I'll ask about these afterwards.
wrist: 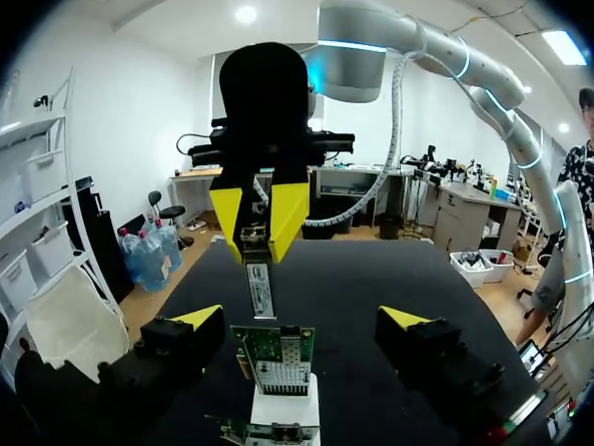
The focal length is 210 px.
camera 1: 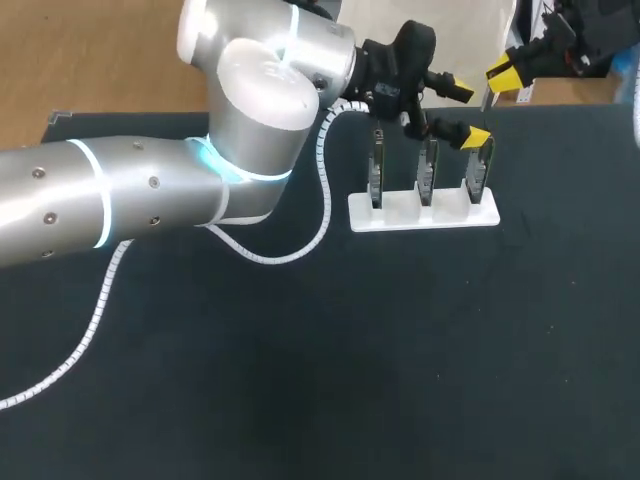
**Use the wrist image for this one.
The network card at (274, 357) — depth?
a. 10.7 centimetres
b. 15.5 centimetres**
b

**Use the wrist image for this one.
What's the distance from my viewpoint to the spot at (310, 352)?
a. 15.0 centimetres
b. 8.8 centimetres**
a

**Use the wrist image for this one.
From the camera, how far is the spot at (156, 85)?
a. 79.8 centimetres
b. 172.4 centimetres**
b

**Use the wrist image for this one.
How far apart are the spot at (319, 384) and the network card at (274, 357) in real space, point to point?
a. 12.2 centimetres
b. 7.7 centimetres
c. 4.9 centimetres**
a

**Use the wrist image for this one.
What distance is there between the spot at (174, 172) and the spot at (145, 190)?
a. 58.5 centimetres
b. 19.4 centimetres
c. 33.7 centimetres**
a

